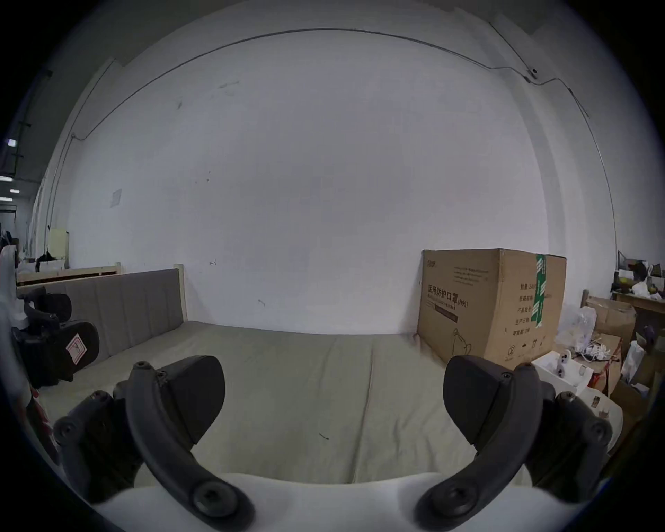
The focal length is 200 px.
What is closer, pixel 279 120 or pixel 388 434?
pixel 388 434

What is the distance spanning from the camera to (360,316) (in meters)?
1.08

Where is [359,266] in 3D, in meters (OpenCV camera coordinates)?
(0.147, -0.001, 1.066)

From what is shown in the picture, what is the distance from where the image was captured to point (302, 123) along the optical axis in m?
1.01

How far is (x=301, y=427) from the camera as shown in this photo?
39.5 centimetres

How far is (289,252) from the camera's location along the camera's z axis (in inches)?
41.95

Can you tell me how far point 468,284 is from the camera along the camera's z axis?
629 millimetres

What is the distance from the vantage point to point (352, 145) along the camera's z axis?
1020 millimetres

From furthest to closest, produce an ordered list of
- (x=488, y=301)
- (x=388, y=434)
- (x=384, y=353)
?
1. (x=384, y=353)
2. (x=488, y=301)
3. (x=388, y=434)

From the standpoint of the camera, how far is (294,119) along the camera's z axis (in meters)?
1.01

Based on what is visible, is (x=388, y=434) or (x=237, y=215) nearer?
(x=388, y=434)

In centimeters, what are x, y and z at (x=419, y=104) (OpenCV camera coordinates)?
(61.3, -113.8, 98.4)

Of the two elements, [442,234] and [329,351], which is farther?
[442,234]

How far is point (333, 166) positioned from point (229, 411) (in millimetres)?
1198

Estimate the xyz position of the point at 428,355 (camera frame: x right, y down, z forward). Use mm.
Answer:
(446, 413, 787)

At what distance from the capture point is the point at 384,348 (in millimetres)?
886

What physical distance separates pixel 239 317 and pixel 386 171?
48.48 inches

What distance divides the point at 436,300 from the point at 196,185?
1.61 m

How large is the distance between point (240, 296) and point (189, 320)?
18.82 inches

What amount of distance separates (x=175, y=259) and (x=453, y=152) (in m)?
2.02

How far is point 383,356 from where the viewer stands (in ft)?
2.65

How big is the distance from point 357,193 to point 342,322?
0.73 m

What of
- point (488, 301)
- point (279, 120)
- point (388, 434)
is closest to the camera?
point (388, 434)
